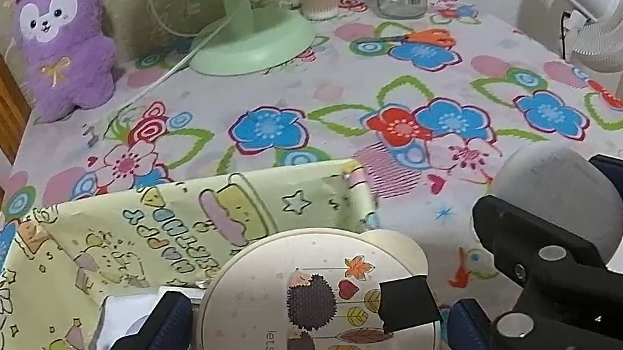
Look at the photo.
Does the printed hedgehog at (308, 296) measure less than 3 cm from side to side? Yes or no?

yes

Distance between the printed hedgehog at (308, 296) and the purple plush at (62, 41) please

46.5 cm

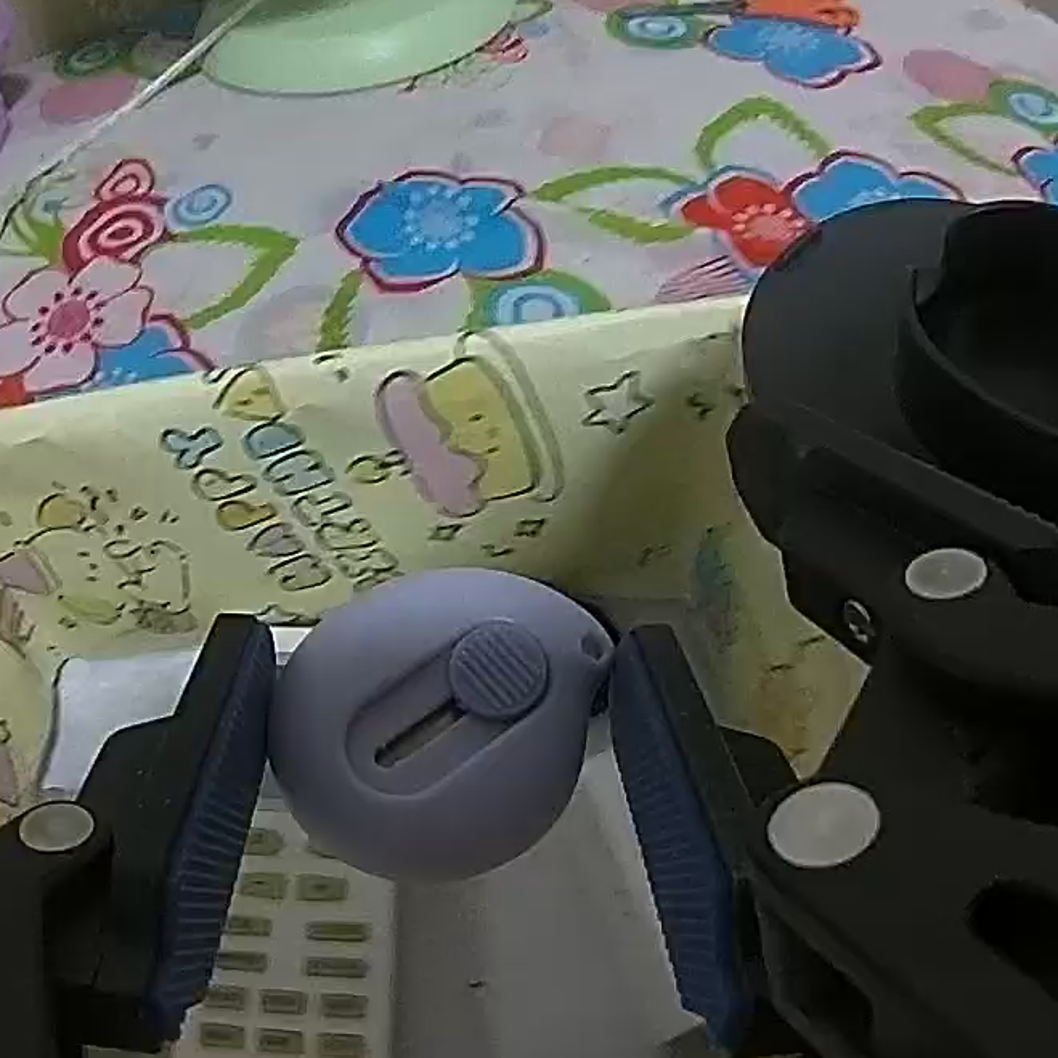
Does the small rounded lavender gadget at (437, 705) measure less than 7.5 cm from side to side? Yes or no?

yes

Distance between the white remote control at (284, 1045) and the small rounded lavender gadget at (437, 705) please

10.5 cm

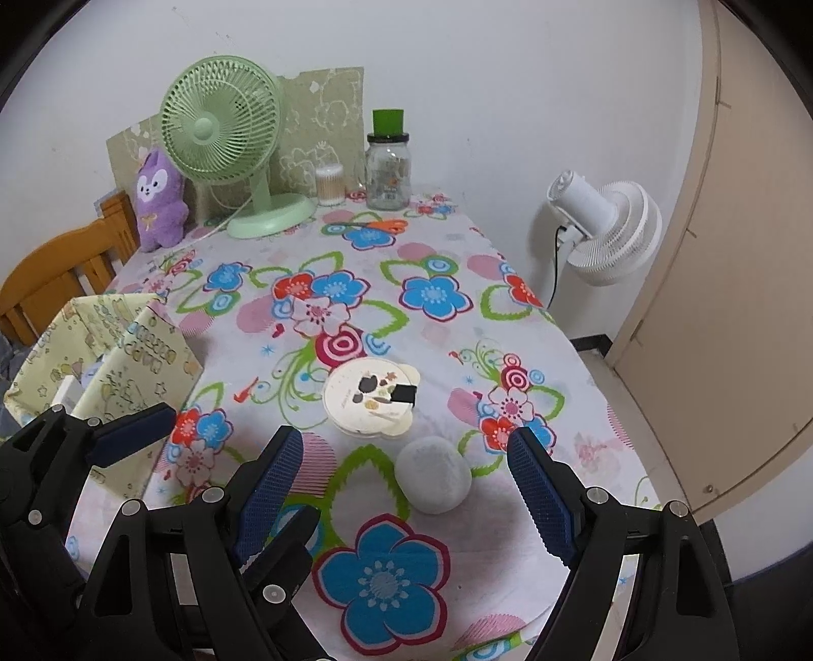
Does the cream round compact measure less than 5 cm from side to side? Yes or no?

no

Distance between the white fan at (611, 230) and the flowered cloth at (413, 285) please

51.6 cm

